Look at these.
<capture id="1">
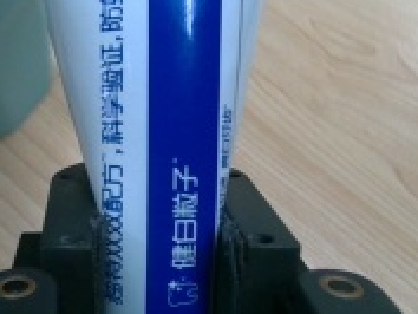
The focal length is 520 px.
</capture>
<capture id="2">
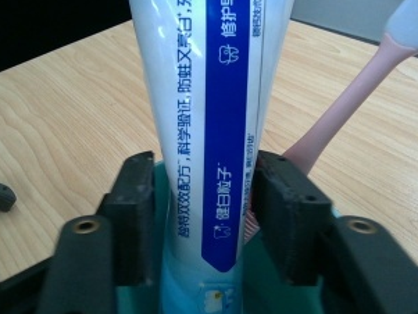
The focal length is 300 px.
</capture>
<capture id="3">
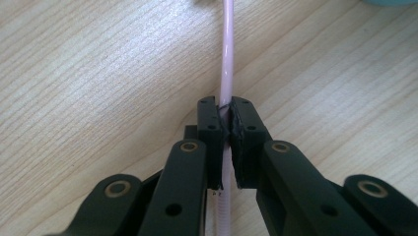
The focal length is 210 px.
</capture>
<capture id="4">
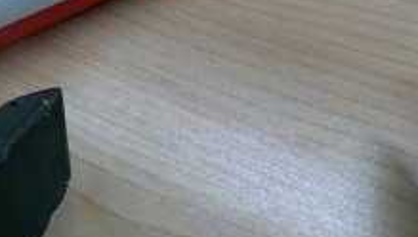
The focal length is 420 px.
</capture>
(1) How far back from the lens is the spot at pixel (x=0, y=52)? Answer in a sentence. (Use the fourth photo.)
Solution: Measured from the camera, the spot at pixel (x=0, y=52) is 4.9 inches away.
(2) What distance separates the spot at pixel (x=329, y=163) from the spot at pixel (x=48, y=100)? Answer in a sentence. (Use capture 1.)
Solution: The distance of the spot at pixel (x=329, y=163) from the spot at pixel (x=48, y=100) is about 5.5 inches.
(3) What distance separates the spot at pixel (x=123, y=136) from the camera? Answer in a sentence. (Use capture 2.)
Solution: From where the picture was taken, the spot at pixel (x=123, y=136) is about 11.0 inches away.
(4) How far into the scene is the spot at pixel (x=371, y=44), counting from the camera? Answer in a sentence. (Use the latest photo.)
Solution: The range from the camera to the spot at pixel (x=371, y=44) is 4.9 inches.
